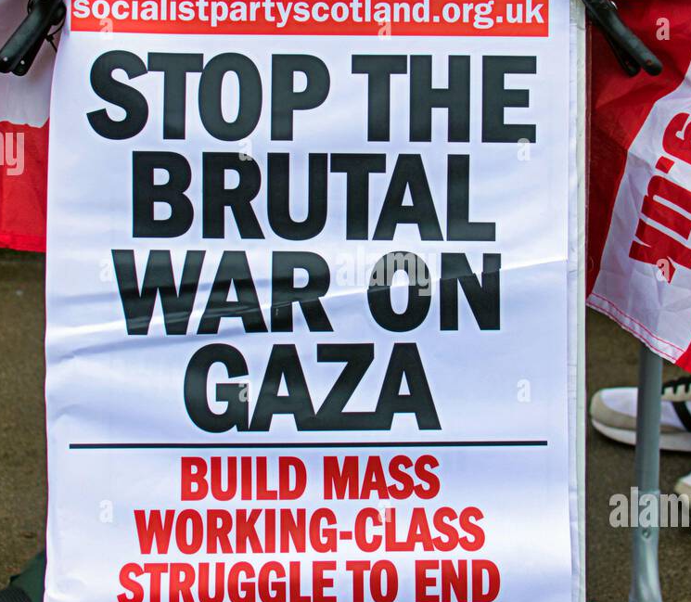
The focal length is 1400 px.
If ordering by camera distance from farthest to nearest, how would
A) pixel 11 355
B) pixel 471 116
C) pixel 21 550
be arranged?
pixel 11 355 > pixel 21 550 > pixel 471 116

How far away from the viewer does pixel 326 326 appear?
4.91ft

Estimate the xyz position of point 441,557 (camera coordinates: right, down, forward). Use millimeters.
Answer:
(103, 276, 1503)

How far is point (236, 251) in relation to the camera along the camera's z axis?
149 centimetres

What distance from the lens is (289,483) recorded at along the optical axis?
4.96 feet

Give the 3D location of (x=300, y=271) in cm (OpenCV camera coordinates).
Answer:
(-5, -3, 149)

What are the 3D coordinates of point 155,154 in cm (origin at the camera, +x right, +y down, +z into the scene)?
(-20, -16, 149)

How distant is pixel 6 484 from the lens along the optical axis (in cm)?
303

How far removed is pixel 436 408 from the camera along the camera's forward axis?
4.92 ft

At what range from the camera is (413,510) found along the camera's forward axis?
1511 millimetres

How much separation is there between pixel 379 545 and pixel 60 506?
345 mm

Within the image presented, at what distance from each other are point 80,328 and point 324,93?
0.36 m

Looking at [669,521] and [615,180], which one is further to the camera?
[669,521]

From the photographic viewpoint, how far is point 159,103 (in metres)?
1.48

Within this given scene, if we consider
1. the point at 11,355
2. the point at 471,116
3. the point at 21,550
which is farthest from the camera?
the point at 11,355

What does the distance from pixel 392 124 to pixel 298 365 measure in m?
0.28

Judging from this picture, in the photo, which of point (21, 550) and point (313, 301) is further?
point (21, 550)

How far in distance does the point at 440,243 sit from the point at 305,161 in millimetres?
167

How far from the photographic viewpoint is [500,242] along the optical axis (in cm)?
149

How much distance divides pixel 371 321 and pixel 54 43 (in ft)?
1.49

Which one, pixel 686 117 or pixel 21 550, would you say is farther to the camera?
pixel 21 550

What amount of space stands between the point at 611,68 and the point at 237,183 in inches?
17.7

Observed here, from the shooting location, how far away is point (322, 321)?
1.49 meters
